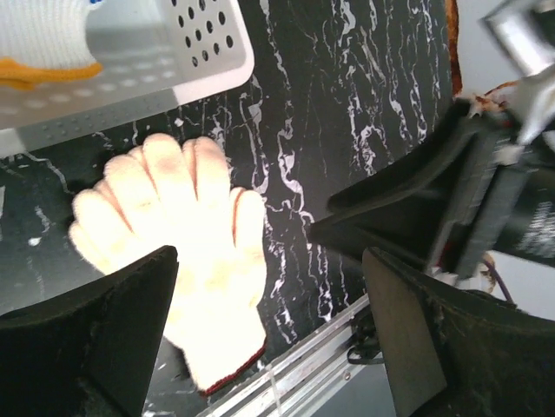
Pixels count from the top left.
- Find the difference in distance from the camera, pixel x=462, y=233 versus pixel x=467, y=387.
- 116 mm
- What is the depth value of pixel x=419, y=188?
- 179 mm
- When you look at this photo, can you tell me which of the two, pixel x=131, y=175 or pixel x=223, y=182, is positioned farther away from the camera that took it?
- pixel x=223, y=182
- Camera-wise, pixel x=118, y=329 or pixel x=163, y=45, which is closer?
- pixel x=118, y=329
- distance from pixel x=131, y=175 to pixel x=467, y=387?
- 244 mm
